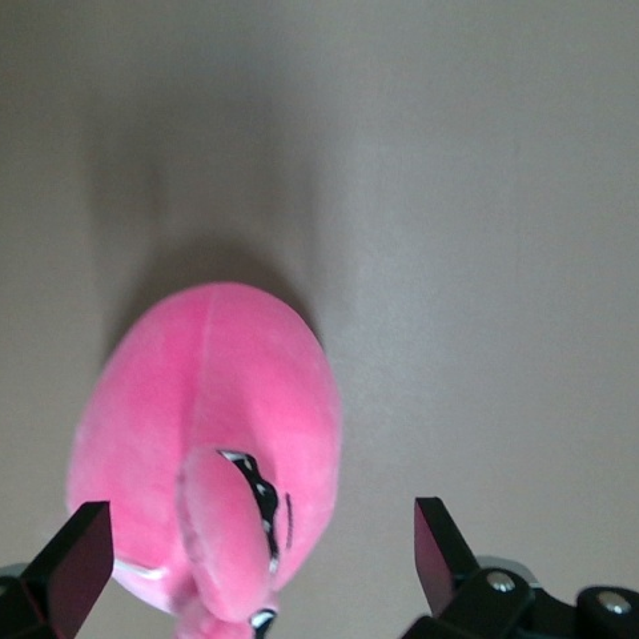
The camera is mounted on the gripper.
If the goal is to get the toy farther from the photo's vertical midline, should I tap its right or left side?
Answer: Right
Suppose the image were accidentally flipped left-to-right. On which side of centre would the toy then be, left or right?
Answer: Right
